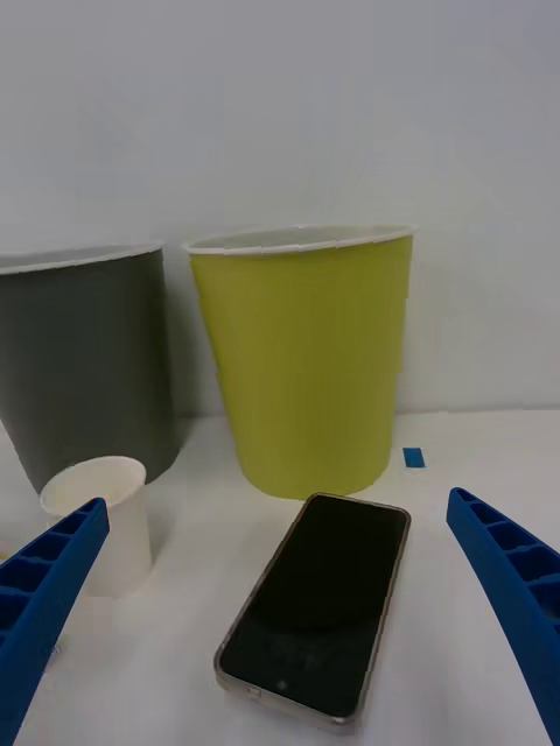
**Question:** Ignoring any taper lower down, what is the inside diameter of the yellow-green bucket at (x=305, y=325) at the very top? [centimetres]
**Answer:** 18.9 centimeters.

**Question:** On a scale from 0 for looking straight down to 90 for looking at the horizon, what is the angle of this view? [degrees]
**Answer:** 69 deg.

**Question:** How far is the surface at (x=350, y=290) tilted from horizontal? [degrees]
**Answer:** 80 deg.

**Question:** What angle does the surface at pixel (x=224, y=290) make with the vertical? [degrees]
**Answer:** 8 deg.

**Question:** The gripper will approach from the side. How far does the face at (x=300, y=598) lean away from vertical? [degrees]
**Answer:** 89 deg.

